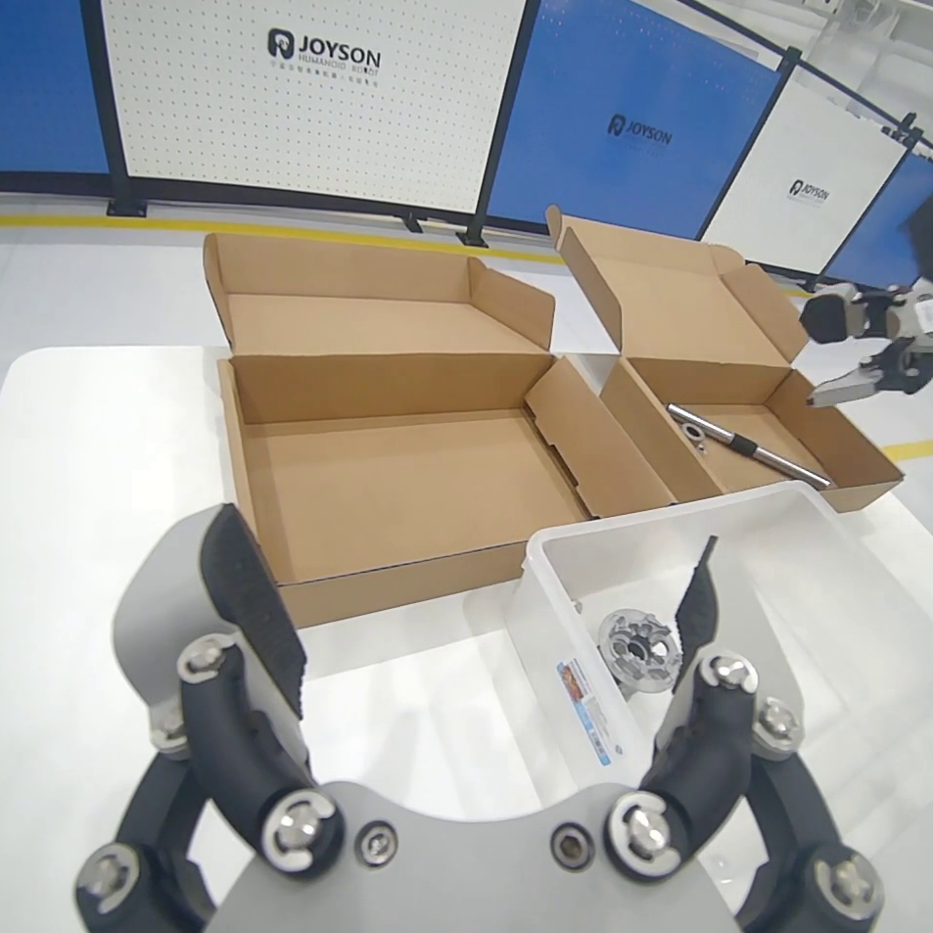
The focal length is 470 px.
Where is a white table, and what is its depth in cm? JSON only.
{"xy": [61, 510], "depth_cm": 34.4}
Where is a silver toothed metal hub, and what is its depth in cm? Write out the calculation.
Location: (637, 647)
Edge pixels: (620, 610), (661, 691)
Size in the image = √((661 − 620)² + (691 − 610)²) = 91 px
Actual size ≈ 6.0 cm
Distance from the camera = focal length × actual size / size in the image = 470 × 6.0 / 91 = 31.0 cm
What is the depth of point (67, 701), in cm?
26.9
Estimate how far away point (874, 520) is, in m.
0.556
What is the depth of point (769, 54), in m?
1.836
